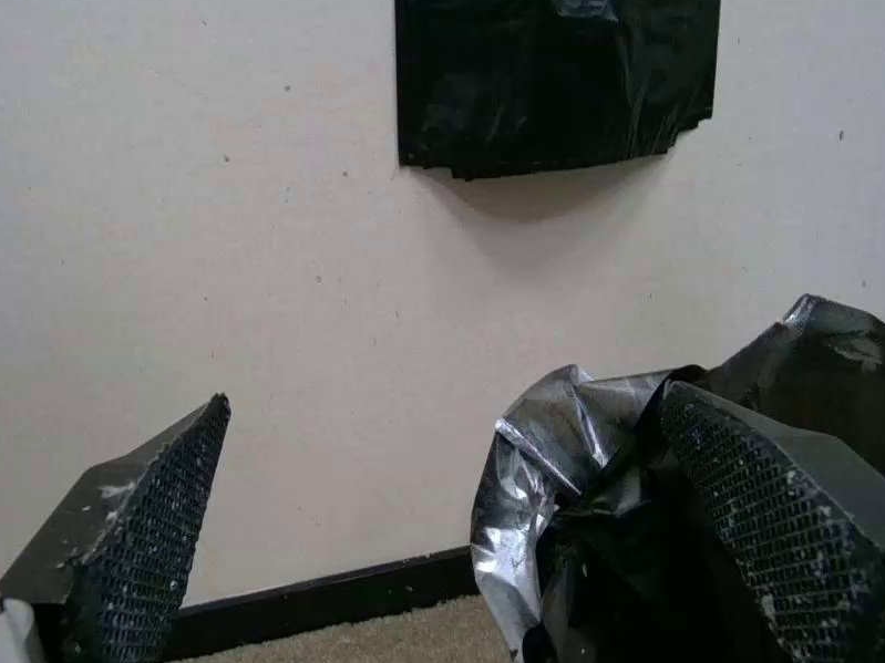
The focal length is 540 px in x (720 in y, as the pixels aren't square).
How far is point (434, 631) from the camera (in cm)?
64.1
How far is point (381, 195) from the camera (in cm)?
52.1
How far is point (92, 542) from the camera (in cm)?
7.9
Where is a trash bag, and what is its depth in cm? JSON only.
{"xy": [542, 63], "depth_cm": 46.7}
